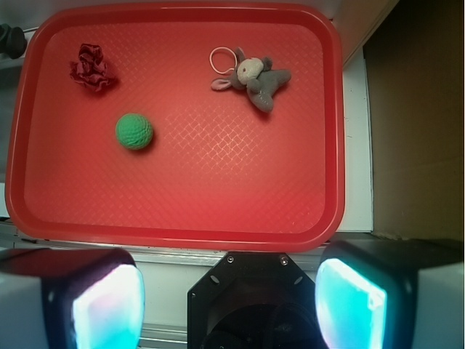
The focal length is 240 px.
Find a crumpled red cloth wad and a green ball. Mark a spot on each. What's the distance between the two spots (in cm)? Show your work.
Crumpled red cloth wad: at (91, 67), depth ~ 27.0 cm
Green ball: at (134, 131), depth ~ 25.8 cm
Offset across the image ~ 9.8 cm
Depth offset = 27.0 - 25.8 = 1.2 cm
Straight-line distance = sqrt(offset across the image**2 + depth offset**2) = sqrt(9.8**2 + 1.2**2) = 9.9 cm
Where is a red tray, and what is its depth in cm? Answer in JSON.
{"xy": [189, 235], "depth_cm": 27.6}
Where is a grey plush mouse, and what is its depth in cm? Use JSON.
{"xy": [255, 78], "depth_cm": 25.6}
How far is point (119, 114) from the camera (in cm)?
29.6
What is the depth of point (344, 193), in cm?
27.1
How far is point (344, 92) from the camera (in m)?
0.290
